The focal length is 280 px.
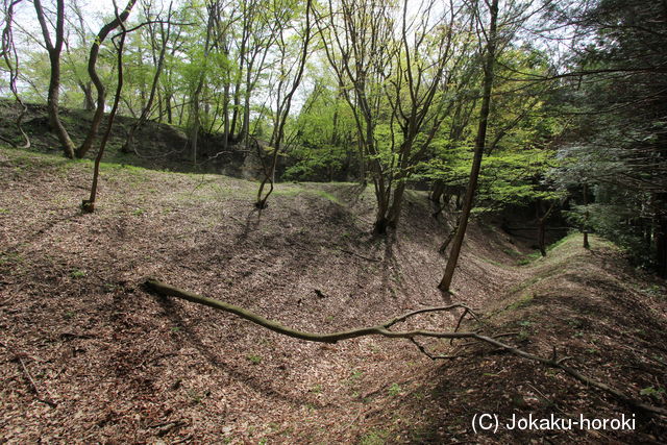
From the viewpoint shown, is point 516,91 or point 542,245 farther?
point 542,245

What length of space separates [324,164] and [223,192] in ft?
37.2

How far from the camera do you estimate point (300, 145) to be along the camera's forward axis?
19125mm

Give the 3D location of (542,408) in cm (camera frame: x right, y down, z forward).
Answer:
(207, 184, 275)

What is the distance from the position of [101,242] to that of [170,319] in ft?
7.58

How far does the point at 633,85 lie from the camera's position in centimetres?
500

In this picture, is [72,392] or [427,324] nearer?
[72,392]

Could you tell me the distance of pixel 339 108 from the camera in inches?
574

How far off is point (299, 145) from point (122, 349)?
1699cm

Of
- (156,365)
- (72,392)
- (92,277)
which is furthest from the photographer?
(92,277)

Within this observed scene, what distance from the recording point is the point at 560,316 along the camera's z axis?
16.8 ft

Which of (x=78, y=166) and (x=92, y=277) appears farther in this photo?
(x=78, y=166)

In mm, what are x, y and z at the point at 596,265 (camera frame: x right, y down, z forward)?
(9862, 1601, 10391)

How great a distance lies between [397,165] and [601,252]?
35.2ft

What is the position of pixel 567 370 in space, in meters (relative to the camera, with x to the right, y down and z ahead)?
(2.31, 1.46, 2.74)

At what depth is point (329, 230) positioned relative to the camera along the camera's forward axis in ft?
33.4

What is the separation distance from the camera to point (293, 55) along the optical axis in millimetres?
11898

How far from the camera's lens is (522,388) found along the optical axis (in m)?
3.03

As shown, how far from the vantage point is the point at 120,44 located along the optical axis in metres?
5.34

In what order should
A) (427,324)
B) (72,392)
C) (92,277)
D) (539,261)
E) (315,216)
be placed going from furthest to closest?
(539,261), (315,216), (427,324), (92,277), (72,392)

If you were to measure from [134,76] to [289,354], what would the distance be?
1835 cm

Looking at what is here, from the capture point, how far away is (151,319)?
4316mm

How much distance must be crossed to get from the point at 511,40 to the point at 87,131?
18.2 m
